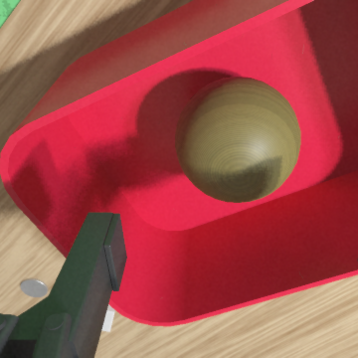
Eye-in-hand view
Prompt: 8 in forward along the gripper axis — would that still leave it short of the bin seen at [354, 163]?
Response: No

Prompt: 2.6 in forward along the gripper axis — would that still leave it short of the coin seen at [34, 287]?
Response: Yes

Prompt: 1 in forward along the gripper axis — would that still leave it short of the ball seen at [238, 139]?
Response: Yes

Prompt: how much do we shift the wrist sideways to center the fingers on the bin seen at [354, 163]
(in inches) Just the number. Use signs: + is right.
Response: 3

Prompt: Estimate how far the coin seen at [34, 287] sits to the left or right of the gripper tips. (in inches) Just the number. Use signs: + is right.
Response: -6

